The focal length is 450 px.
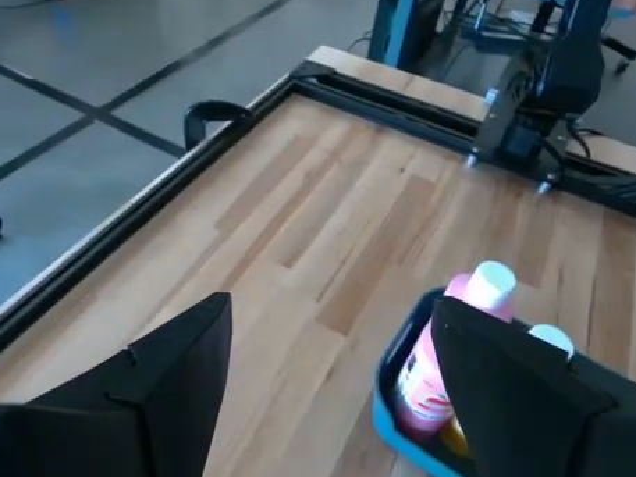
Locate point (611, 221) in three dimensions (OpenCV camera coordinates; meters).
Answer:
(0.393, -0.022, 0.624)

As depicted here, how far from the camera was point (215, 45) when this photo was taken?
2645 mm

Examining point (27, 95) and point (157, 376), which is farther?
point (27, 95)

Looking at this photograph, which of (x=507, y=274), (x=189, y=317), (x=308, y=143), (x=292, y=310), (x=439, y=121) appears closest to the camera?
(x=189, y=317)

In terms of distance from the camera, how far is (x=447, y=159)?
681 millimetres

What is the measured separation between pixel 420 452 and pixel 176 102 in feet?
7.18

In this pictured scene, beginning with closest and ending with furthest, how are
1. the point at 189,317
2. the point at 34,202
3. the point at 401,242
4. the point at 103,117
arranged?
the point at 189,317, the point at 401,242, the point at 34,202, the point at 103,117

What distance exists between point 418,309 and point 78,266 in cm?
34.9

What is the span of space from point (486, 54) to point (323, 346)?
2.49 metres

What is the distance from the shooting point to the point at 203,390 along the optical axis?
8.2 cm

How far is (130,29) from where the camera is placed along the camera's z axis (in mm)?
2679

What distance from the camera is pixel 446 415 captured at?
1.118ft

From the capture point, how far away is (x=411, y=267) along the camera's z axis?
1.748 feet

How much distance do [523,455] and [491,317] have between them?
28mm

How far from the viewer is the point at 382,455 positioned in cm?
38.7

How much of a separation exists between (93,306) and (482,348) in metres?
0.45

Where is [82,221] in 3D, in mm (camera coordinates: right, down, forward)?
(-866, -61, 1607)

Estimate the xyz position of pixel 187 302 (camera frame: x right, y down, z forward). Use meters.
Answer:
(-0.138, 0.067, 0.465)

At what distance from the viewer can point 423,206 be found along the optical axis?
0.61 metres

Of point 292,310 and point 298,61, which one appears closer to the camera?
point 292,310

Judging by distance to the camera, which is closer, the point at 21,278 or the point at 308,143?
the point at 308,143

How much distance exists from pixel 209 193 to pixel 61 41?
258.0 cm

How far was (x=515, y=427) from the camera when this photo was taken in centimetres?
7.4
